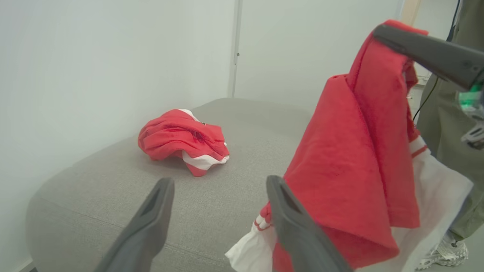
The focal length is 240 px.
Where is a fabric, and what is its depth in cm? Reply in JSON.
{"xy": [174, 135], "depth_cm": 42.8}
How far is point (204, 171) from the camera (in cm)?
44.0
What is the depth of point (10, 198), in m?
0.511
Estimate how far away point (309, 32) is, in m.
1.312
